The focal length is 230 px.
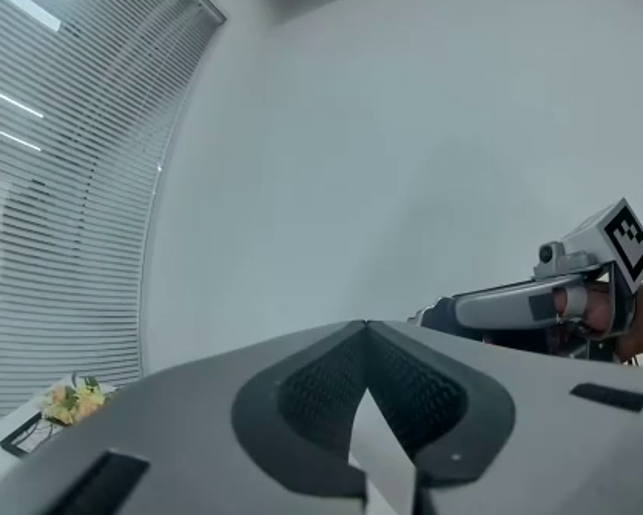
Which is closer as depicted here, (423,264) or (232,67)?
(423,264)

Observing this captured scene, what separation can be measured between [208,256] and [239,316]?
1.014 feet

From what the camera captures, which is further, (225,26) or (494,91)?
(225,26)

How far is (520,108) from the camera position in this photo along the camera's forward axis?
1.426ft

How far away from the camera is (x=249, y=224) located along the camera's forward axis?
950 mm

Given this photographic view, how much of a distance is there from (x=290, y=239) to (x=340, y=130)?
0.43 meters

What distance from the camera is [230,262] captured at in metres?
0.99

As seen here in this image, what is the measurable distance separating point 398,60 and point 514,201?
67.3 centimetres

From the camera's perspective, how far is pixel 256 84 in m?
1.04

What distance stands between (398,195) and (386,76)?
1.576 feet

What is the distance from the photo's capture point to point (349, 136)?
73.6 cm

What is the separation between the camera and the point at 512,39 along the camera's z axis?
40.7 cm

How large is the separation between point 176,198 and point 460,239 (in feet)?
3.43

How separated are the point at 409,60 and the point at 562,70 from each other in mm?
562

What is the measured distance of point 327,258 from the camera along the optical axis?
2.505 ft

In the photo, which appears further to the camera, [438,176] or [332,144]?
[332,144]

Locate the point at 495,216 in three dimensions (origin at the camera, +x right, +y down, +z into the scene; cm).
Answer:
(45.8, -9.2, 50.0)

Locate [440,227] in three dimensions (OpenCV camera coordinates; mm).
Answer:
(325, -75, 582)

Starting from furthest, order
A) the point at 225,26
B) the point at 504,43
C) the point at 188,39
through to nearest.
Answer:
1. the point at 225,26
2. the point at 188,39
3. the point at 504,43

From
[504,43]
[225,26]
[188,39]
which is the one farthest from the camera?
[225,26]

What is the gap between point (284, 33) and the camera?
0.99m

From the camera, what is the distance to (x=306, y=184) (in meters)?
0.82

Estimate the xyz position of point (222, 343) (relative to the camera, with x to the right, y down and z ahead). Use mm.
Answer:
(-425, 372, 1008)
